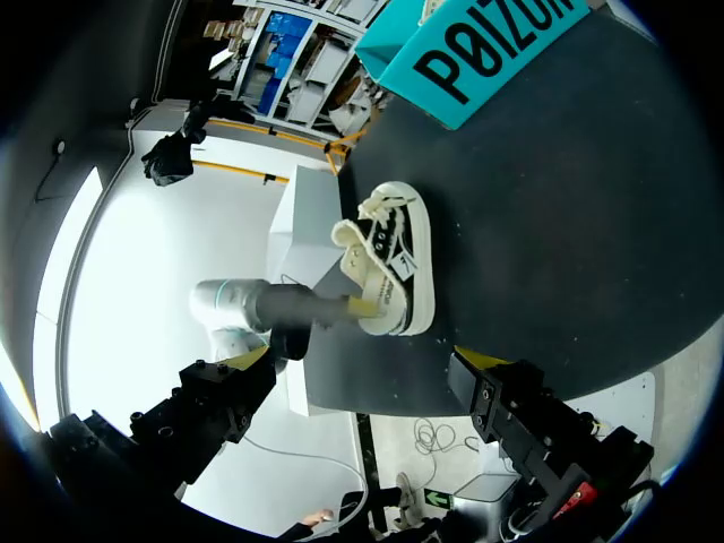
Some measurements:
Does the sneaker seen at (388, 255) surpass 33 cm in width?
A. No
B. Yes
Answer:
A
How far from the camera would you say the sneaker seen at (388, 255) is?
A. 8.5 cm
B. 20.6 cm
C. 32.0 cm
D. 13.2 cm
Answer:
C
